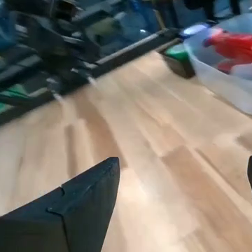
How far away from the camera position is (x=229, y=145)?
0.27 metres

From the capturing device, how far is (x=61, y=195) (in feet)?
0.23

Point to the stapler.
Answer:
(239, 46)

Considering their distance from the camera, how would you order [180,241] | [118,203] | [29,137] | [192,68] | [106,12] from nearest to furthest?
[180,241] → [118,203] → [192,68] → [29,137] → [106,12]

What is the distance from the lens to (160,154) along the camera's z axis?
12.39 inches

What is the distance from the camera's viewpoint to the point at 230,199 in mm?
213

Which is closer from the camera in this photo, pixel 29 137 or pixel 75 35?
pixel 75 35

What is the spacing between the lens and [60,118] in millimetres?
575

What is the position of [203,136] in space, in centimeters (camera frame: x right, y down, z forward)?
(10.9, 1.4, 30.4)

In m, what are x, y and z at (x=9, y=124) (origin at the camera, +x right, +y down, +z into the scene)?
(-0.319, -0.003, 0.693)

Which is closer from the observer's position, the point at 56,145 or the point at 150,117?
the point at 150,117

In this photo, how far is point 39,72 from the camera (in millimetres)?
1116

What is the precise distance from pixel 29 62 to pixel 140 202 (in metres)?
1.02

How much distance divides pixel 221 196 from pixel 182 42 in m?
0.39

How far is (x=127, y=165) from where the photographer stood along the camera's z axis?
0.33 metres

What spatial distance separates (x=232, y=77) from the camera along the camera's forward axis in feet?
0.94

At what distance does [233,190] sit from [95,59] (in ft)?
1.42

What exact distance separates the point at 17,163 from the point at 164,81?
34.0 centimetres
